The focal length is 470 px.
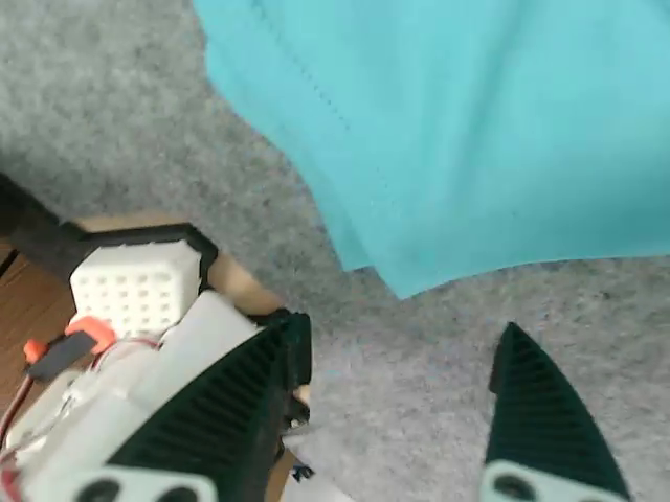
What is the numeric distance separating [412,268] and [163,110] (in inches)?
3.91

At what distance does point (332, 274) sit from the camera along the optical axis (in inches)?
7.14

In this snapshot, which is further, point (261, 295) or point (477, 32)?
point (261, 295)

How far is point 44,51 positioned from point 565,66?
0.155m

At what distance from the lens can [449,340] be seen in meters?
0.187

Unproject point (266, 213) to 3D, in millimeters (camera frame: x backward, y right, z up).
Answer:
(-172, -23, 12)

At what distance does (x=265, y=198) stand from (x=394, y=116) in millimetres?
56

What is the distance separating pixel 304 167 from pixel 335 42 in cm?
4.0

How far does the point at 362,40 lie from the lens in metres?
0.126

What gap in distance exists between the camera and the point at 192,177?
17.1cm

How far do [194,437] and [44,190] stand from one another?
6.05 inches

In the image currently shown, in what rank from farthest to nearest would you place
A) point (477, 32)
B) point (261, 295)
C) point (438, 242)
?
point (261, 295) → point (438, 242) → point (477, 32)

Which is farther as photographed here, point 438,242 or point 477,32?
point 438,242

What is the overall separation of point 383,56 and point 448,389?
142 mm

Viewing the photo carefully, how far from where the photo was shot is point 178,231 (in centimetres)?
18.9

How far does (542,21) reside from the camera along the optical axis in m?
0.112

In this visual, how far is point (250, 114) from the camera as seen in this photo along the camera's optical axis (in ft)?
0.482

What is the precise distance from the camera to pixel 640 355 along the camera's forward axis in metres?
0.167

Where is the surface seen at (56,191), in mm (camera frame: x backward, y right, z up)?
(-193, -111, 22)

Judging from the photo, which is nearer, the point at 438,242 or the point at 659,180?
the point at 659,180

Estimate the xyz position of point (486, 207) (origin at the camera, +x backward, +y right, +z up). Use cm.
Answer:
(-14.5, 4.8, 1.2)

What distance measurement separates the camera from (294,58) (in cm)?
13.3

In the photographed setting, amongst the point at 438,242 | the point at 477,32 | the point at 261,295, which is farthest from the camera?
the point at 261,295
